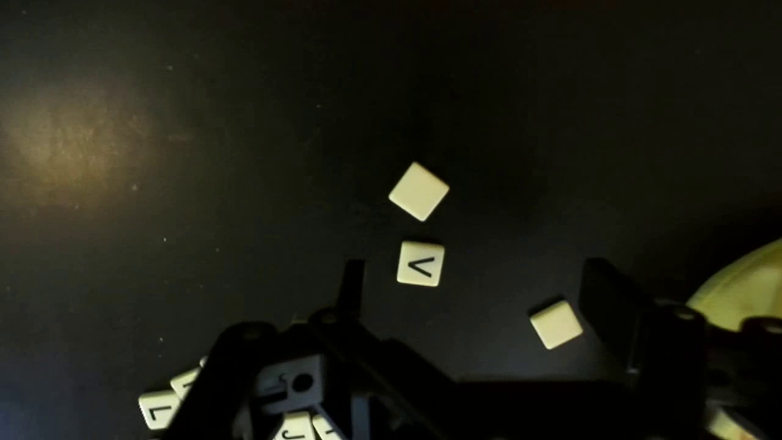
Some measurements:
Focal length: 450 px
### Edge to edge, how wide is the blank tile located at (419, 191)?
0.7 inches

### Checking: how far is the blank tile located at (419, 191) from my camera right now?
7.5 inches

